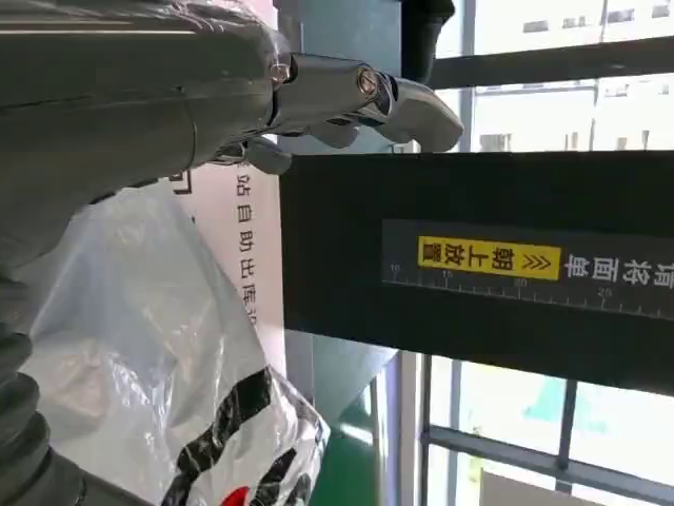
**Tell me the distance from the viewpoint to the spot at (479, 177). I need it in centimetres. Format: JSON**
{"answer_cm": 28.1}

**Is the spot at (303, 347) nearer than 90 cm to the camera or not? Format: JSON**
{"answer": true}

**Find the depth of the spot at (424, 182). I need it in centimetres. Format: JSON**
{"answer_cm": 30.0}

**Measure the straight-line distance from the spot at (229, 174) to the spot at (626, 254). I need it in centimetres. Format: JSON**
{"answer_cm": 24.7}

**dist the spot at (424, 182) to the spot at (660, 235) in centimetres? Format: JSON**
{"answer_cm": 13.7}

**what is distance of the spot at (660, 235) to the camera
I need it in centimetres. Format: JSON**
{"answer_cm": 23.8}

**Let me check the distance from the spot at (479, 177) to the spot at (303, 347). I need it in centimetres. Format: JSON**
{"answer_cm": 22.6}

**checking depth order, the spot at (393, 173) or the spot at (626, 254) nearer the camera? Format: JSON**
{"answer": "spot at (626, 254)"}

